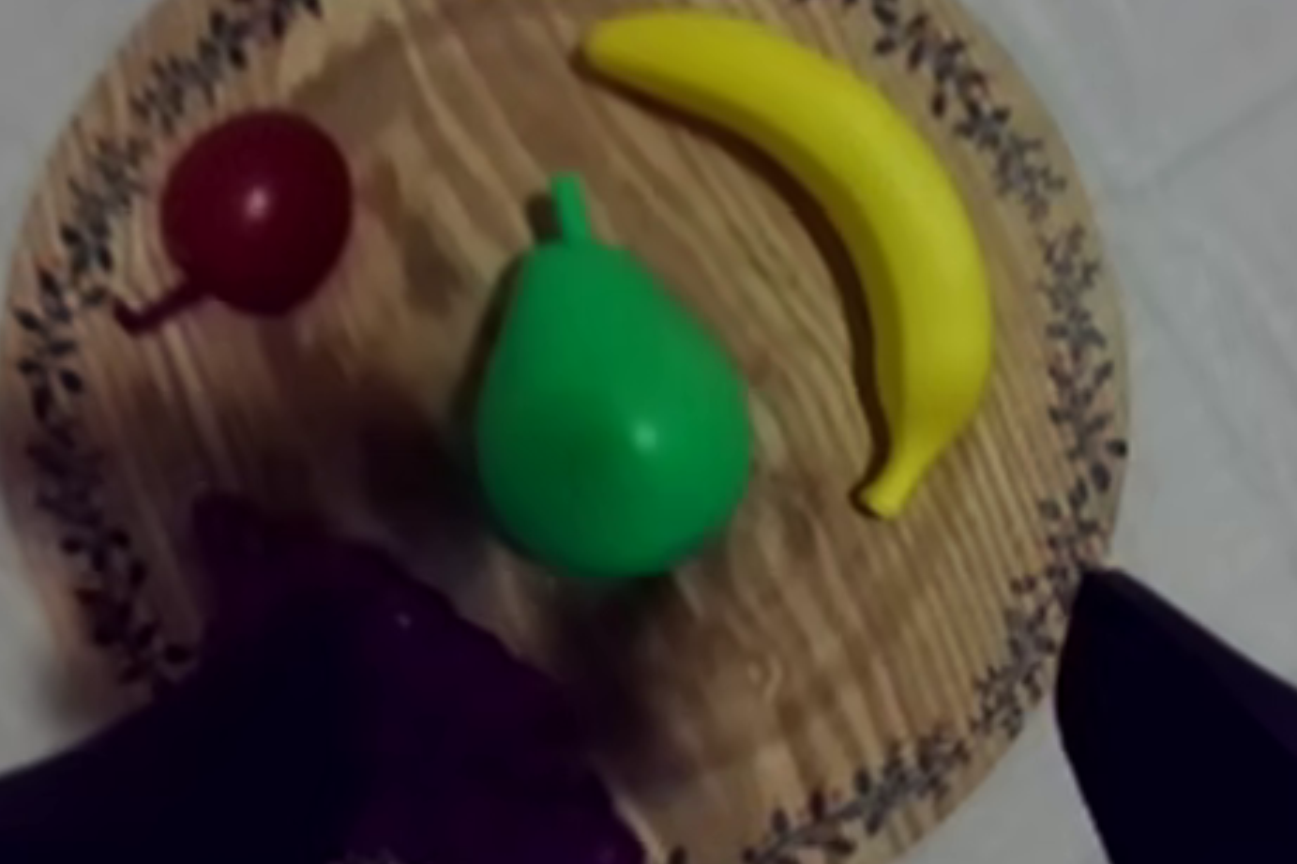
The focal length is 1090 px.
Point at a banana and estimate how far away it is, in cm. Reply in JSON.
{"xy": [842, 204], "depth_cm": 28.8}
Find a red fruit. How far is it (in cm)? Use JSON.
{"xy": [257, 206], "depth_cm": 23.8}
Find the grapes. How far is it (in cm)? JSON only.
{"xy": [423, 721], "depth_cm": 23.5}
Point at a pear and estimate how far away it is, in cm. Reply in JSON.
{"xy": [600, 415], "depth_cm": 24.0}
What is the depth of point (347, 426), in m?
0.282
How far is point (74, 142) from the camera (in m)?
0.261
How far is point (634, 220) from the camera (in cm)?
30.4
